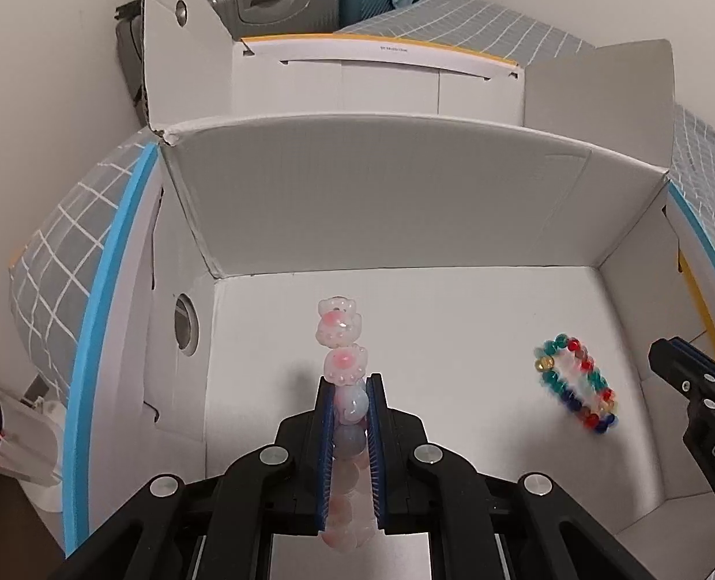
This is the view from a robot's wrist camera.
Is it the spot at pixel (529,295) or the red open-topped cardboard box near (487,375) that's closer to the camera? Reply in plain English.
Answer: I don't see a red open-topped cardboard box.
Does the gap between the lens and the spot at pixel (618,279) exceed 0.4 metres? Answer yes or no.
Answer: no
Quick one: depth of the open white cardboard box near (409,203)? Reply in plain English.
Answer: Looking through the camera, the open white cardboard box near (409,203) is about 0.198 metres away.
